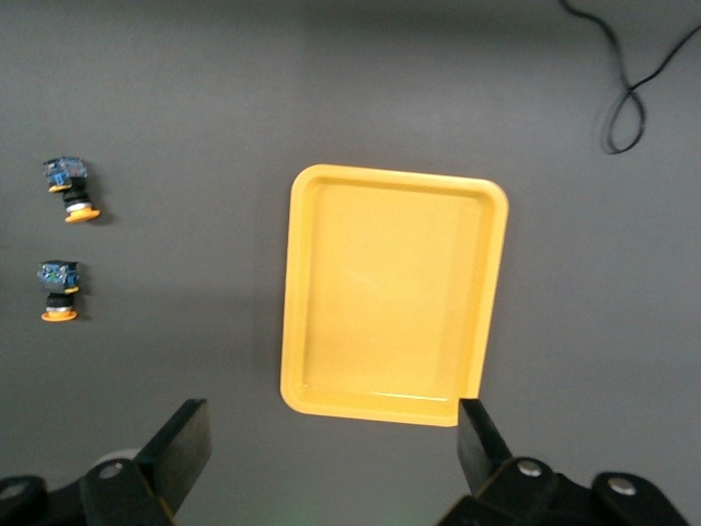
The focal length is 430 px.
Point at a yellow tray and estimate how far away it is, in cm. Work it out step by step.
Pixel: (395, 251)
Edges: (379, 420), (402, 172)
Span in pixels = √((402 − 379)² + (420 − 172)²) = 249 px
Physical span ≈ 33.2 cm
Distance = focal length × physical span / span in pixels = 430 × 33.2 / 249 = 57.3 cm
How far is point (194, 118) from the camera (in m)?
0.533
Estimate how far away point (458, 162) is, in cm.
53.1
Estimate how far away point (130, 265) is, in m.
0.576
